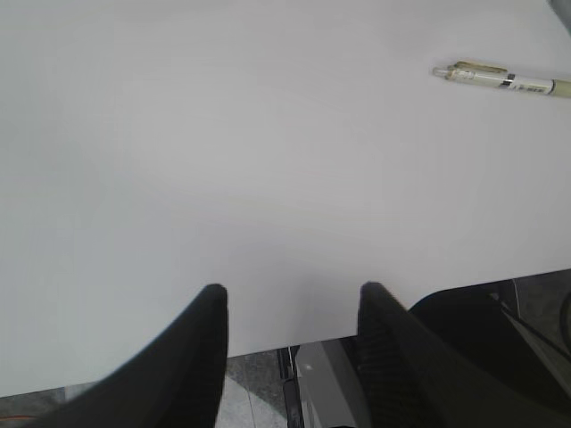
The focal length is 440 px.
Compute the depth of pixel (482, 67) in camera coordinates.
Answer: 346mm
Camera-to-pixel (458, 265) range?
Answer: 359mm
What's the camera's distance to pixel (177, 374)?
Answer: 76mm
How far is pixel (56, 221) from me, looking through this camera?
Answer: 335mm
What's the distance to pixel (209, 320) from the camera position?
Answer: 96mm
